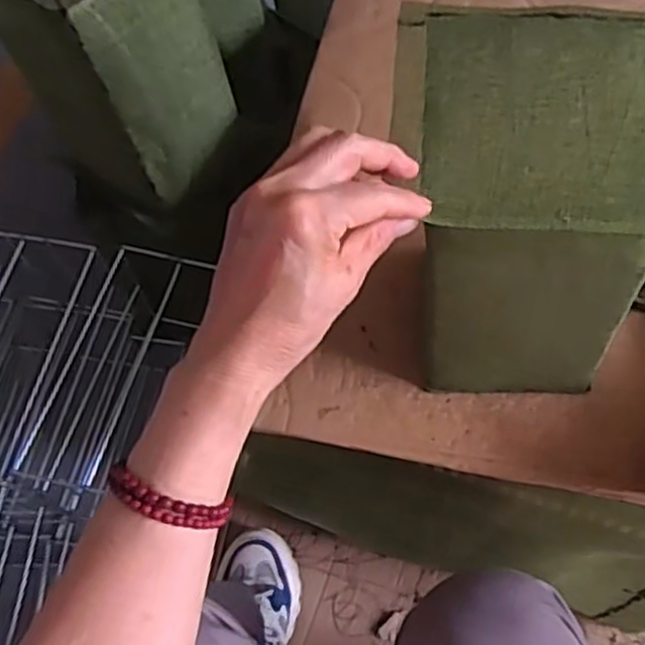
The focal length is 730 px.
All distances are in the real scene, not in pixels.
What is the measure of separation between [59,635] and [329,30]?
27.18 inches

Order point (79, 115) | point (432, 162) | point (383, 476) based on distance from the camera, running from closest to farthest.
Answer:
point (432, 162) → point (383, 476) → point (79, 115)

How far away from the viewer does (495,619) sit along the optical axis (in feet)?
1.26

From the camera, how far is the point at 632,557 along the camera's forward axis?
2.105 feet

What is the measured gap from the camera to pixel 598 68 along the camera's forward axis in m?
0.41

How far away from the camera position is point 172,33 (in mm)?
714

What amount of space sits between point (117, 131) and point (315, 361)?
31.1cm

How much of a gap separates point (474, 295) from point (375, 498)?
12.12 inches

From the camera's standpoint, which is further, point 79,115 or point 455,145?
point 79,115

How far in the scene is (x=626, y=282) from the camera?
1.421 ft

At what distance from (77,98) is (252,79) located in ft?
1.18

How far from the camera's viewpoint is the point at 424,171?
397 millimetres

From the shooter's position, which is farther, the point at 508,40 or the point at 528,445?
the point at 528,445

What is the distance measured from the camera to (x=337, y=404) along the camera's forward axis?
607mm

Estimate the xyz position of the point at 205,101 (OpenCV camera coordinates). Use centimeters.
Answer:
(-11.0, -22.0, 79.2)

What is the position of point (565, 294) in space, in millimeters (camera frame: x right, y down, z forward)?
(159, -18, 455)

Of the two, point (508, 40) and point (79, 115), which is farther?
point (79, 115)

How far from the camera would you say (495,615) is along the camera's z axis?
15.24 inches

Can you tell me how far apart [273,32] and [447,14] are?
0.61 metres

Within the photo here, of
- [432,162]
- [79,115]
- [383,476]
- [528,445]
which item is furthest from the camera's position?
[79,115]

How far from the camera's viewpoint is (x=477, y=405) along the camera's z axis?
59.1cm

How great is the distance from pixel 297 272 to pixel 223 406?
0.07 metres

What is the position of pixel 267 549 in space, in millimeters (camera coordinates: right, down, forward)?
(-57, 262, 831)
